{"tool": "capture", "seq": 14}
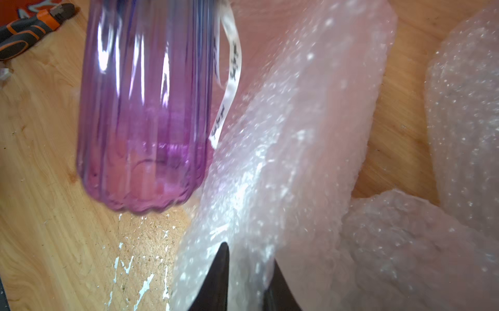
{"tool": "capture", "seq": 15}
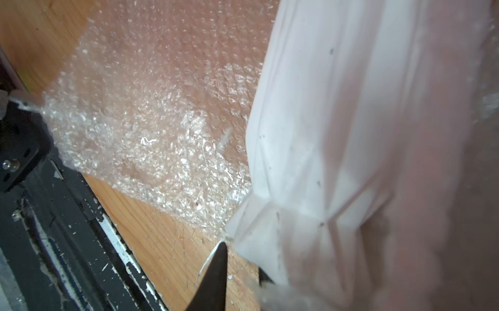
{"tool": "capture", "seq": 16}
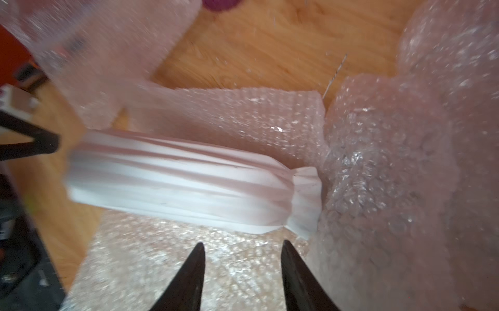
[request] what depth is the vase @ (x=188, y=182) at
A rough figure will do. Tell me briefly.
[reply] Around 161 mm.
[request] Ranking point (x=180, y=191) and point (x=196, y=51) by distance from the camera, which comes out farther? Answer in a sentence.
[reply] Point (x=196, y=51) is more distant.
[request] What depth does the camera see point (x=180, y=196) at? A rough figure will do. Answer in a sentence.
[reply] It's roughly 161 mm from the lens.
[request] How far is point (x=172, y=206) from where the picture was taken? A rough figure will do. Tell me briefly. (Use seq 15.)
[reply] Roughly 155 mm.
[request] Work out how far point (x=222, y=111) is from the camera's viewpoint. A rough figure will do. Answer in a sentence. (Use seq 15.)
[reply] I'd estimate 156 mm.
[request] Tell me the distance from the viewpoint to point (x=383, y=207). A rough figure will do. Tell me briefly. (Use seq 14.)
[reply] Maybe 108 mm.
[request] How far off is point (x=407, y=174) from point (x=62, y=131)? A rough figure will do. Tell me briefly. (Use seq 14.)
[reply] Somewhere around 455 mm.
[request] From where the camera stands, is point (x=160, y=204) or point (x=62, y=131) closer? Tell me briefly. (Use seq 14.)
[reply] Should be point (x=160, y=204).
